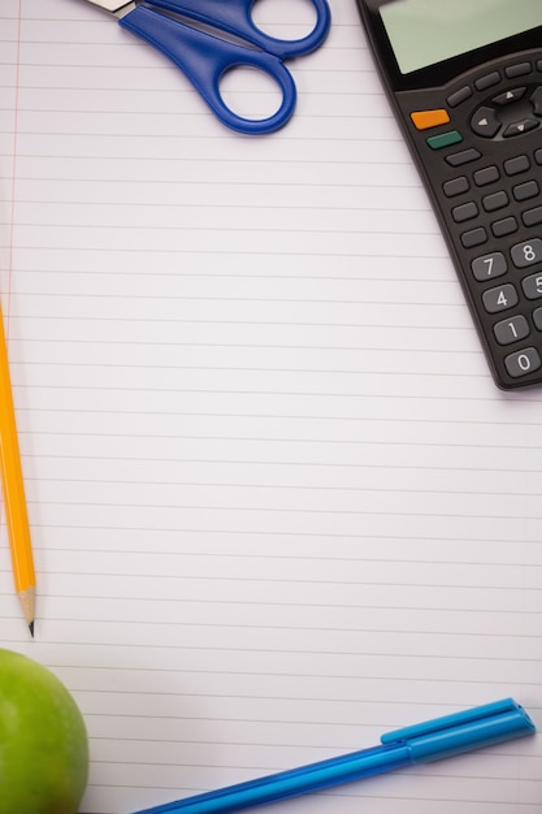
physical length of the pen clip - 4.5 cm.
